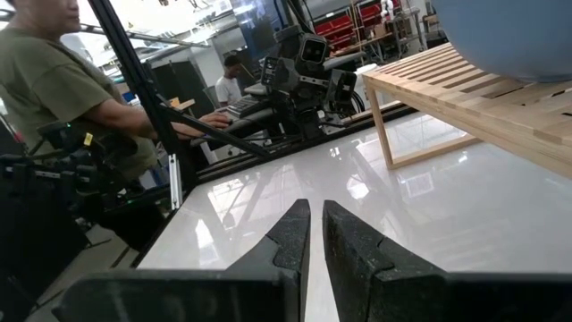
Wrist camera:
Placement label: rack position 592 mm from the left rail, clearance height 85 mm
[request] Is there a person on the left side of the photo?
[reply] Yes, there is.
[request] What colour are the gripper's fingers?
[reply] Black
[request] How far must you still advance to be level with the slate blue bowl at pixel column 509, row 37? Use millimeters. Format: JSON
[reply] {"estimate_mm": 81}
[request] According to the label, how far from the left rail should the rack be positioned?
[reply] The rack should be positioned 592 mm from the left rail.
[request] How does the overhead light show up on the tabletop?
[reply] It makes bright, glossy reflections on the surface.
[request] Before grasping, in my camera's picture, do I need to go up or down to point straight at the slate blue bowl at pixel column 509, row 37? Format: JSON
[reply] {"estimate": "up"}
